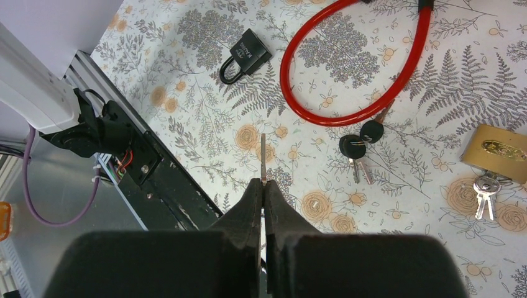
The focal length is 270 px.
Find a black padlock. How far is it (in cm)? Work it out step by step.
Pixel: (249, 52)
Endpoints: (231, 49), (251, 73)
Span in the image = √((251 − 231)² + (73 − 49)²) = 31 px
True span ≈ 5.1 cm
Distance = focal length × true span / span in the image = 270 × 5.1 / 31 = 44.4 cm
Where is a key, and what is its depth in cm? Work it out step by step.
Pixel: (487, 186)
Endpoints: (480, 219), (489, 177)
Span in the image = √((489 − 480)² + (219 − 177)²) = 43 px
True span ≈ 4.6 cm
Distance = focal length × true span / span in the image = 270 × 4.6 / 43 = 28.9 cm
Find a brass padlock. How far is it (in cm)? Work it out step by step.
Pixel: (494, 153)
Endpoints: (493, 172), (508, 131)
Span in the image = √((508 − 493)² + (172 − 131)²) = 44 px
True span ≈ 4.6 cm
Distance = focal length × true span / span in the image = 270 × 4.6 / 44 = 28.2 cm
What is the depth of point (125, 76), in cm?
55.8
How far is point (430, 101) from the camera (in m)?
0.32
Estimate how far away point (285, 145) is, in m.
0.39
